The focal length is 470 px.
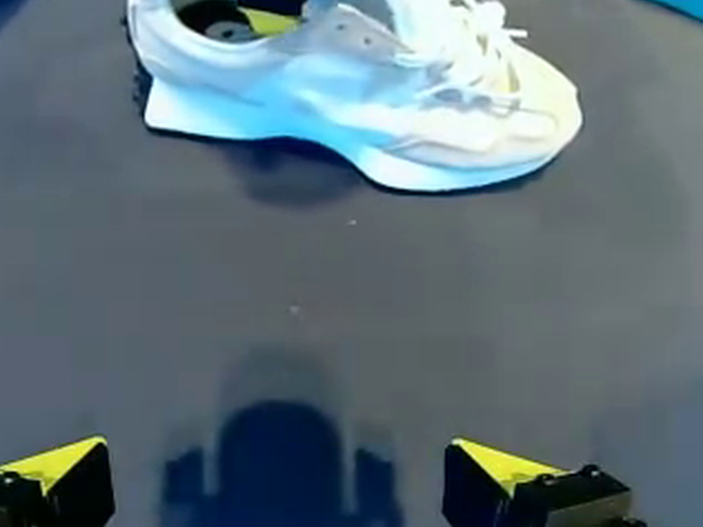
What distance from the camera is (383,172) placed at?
27.9 centimetres

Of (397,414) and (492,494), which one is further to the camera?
(397,414)

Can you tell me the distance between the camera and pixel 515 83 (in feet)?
0.811

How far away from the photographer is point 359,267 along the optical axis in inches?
10.84

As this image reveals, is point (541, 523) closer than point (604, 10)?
Yes

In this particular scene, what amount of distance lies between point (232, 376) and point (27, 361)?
13.2 centimetres

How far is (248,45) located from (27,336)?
0.216 meters

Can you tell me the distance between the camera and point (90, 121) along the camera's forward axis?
0.917 feet

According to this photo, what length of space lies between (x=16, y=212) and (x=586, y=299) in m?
0.390

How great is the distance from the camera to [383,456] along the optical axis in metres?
0.248

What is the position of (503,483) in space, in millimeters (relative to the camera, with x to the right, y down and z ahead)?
(30, 41, 78)

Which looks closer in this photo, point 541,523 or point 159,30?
point 541,523

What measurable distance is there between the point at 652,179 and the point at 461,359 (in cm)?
23.5

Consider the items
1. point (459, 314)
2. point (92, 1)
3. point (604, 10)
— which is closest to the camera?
point (459, 314)

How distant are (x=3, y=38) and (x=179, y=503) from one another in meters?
0.402

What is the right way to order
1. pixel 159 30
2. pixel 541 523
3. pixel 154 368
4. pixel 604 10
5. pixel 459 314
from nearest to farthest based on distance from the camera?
pixel 541 523 < pixel 159 30 < pixel 154 368 < pixel 459 314 < pixel 604 10

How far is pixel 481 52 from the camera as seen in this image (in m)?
0.233

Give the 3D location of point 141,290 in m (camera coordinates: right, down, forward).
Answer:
(-0.123, 0.015, 0.254)

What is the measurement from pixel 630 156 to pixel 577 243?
10.8 cm

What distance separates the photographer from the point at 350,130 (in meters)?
0.251

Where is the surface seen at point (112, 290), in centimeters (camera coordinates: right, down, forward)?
(-14.1, 1.5, 25.2)

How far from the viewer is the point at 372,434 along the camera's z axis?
251mm

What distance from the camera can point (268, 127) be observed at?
0.263 m
